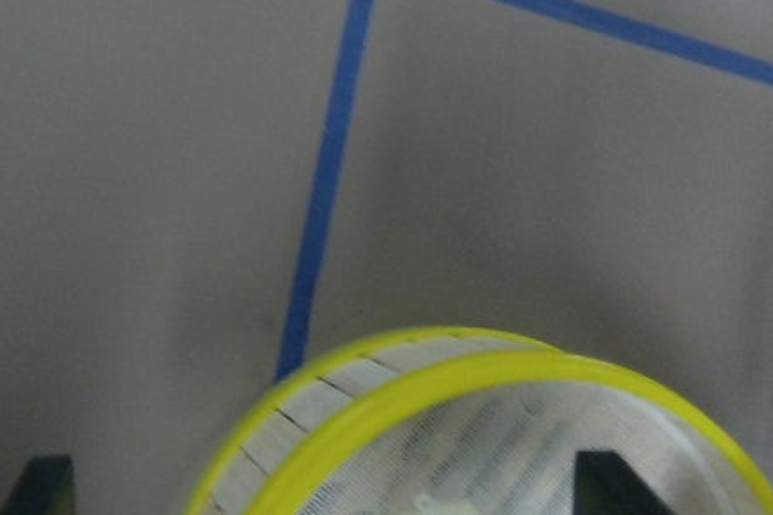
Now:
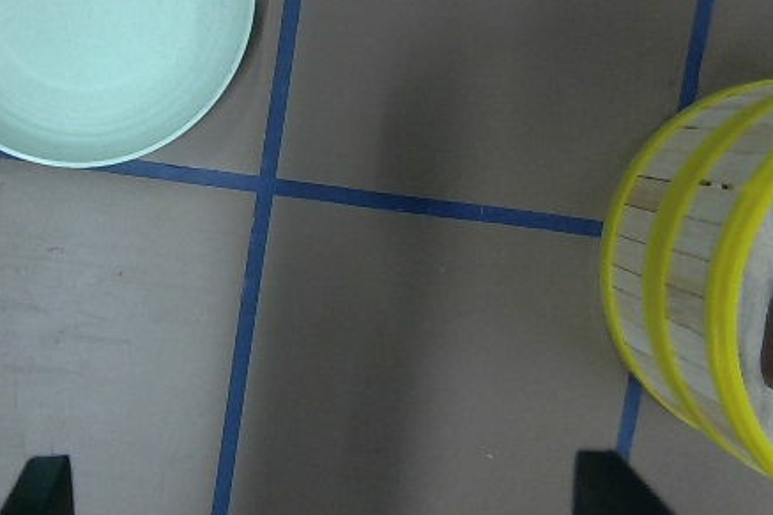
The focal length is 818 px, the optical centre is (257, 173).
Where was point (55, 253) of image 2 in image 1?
out of view
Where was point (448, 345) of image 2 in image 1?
out of view
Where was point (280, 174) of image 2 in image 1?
out of view
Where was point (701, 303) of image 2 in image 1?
out of view
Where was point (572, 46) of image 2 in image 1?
[104, 256]
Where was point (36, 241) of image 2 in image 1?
out of view
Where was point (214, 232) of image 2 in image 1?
out of view
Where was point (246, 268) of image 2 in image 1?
out of view
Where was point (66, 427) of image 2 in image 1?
out of view
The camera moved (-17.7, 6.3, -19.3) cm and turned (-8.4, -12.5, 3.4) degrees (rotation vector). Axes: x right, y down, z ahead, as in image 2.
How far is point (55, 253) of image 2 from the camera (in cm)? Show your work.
In image 1: out of view, so can't triangulate
Depth by eye ~ 49.2 cm
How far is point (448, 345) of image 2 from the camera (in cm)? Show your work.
In image 1: out of view, so can't triangulate
Depth by eye ~ 49.9 cm
